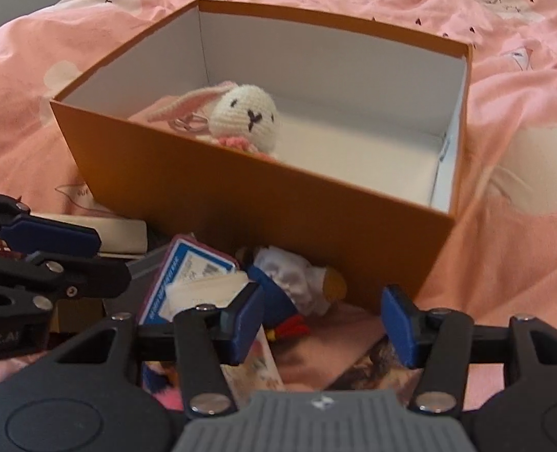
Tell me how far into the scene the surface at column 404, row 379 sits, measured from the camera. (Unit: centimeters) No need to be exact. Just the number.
18
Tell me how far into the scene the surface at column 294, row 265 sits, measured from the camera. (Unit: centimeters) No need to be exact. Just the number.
23
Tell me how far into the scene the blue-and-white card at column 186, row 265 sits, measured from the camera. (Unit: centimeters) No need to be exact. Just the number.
21
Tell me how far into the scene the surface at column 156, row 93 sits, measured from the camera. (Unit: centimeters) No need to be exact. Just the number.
38
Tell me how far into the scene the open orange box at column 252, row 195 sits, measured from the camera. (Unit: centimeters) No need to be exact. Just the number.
22
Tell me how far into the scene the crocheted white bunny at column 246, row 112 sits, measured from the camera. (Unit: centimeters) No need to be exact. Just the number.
29
